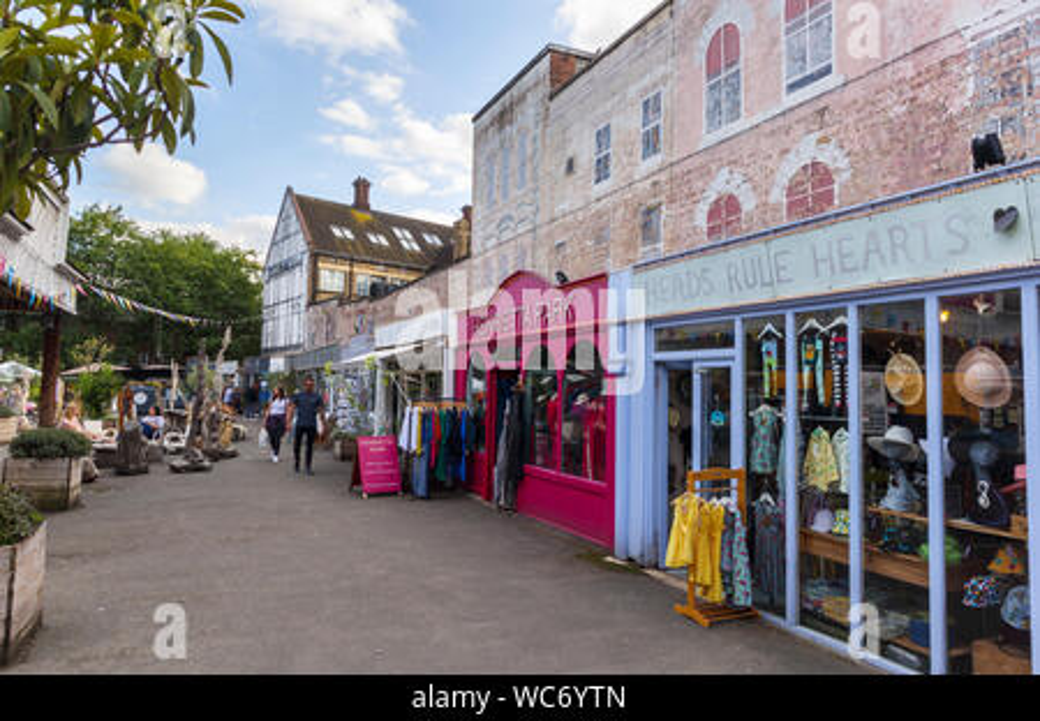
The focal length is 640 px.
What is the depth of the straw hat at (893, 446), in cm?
418.8
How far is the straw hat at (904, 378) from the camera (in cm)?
414.1
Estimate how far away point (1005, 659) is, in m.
3.512
